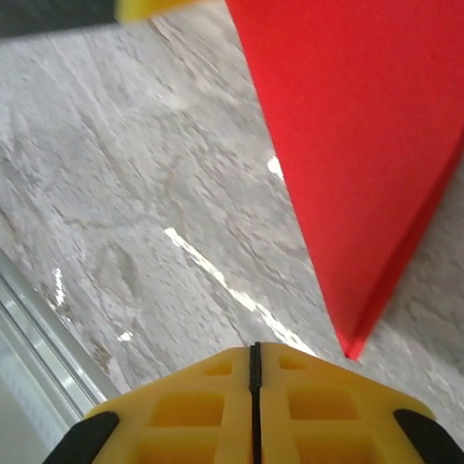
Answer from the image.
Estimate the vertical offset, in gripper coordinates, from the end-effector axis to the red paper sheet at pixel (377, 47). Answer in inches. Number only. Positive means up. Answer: 2.5
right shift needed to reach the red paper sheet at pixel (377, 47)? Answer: yes
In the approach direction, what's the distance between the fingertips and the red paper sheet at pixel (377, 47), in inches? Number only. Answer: 0.9
